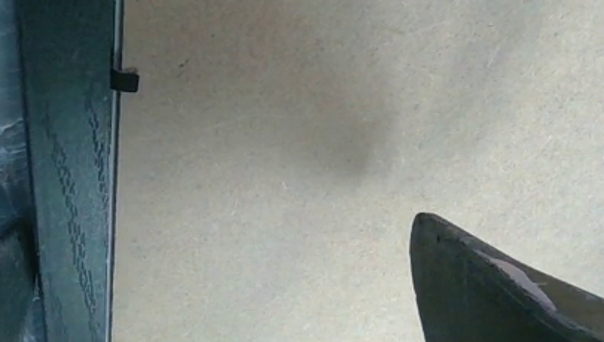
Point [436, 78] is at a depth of 15.7 centimeters.
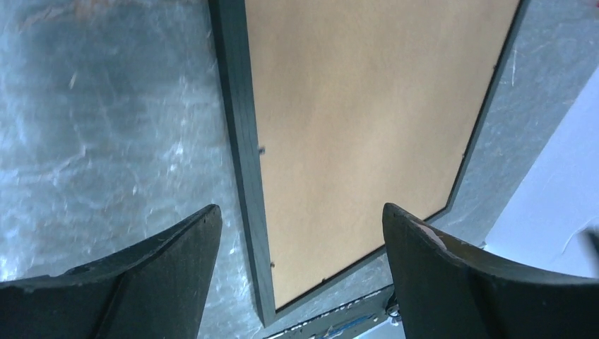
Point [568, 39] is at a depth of 45.6 centimeters.
